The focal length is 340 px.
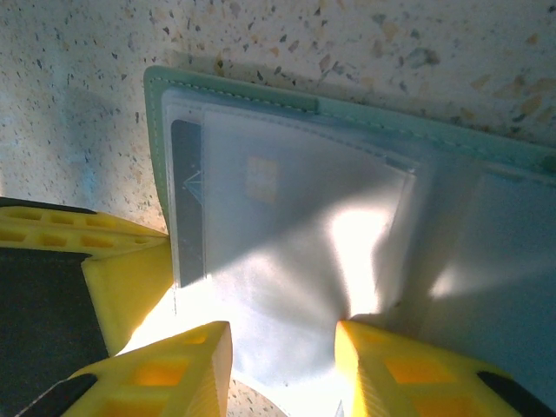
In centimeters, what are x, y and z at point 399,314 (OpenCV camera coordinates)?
(2.9, 2.5, 8.1)

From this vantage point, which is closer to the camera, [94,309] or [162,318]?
[94,309]

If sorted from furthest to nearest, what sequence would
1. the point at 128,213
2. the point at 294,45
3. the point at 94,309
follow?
the point at 128,213 → the point at 94,309 → the point at 294,45

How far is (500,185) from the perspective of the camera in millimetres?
61

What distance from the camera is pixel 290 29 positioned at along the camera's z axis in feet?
0.255

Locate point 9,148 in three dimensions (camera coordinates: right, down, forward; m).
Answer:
(-0.174, -0.041, 0.216)

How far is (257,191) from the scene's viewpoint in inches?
3.54

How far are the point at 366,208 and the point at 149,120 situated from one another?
85 millimetres

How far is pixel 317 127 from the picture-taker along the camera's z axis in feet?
0.247

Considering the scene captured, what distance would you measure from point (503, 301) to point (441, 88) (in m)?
0.044

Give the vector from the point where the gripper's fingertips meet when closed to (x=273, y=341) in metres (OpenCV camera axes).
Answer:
(-0.003, 0.007, 0.017)

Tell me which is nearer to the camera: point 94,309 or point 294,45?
point 294,45

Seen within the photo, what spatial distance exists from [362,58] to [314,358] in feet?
0.269

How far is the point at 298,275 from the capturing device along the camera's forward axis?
9.3cm

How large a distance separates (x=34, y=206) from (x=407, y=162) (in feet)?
0.423

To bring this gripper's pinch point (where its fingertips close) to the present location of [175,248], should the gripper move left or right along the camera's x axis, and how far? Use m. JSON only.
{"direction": "left", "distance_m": 0.037}

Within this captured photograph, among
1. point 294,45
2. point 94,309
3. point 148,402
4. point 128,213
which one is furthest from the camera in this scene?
point 128,213

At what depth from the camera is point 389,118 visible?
71mm

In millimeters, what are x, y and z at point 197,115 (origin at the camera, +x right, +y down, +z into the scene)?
(-22, -26, 91)

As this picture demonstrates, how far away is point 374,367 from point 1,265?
9.3 cm

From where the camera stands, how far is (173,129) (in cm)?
9.7

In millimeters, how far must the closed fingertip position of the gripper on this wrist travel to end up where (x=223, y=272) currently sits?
30

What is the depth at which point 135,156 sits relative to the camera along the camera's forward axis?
134mm

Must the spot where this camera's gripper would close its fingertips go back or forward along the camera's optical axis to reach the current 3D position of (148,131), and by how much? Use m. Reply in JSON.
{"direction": "forward", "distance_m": 0.028}

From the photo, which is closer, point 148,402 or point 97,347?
point 148,402

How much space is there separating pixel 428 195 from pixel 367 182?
1.2 cm

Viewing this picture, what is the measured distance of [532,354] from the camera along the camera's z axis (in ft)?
0.221
